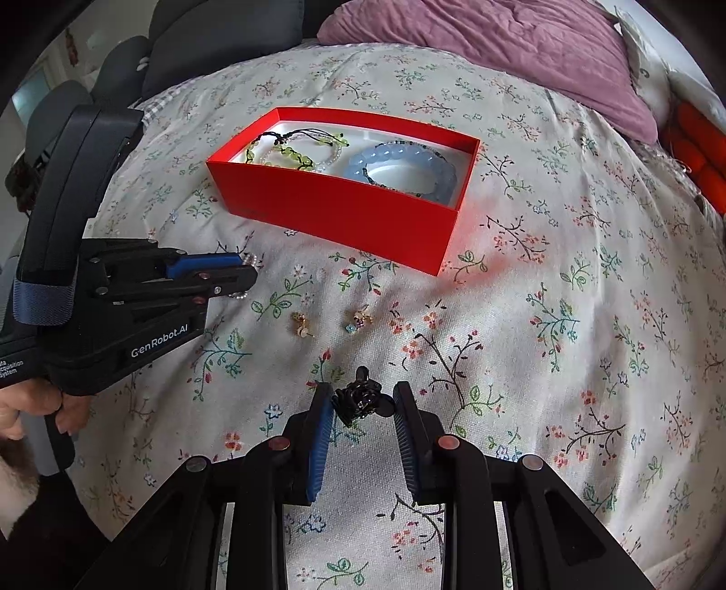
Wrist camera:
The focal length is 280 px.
1. Tell me the distance between the camera and the surface at (339, 463). I need it in inches. Digits only.
4.8
2. Tell me the distance between the camera and the surface at (563, 261). I need it in inches. Digits only.
6.6
3. Tell me the distance between the camera and the surface at (294, 159). I need it in inches. Digits only.
6.8
4. Tell me the distance between the camera and the surface at (417, 372). I need it in inches. Digits only.
5.8
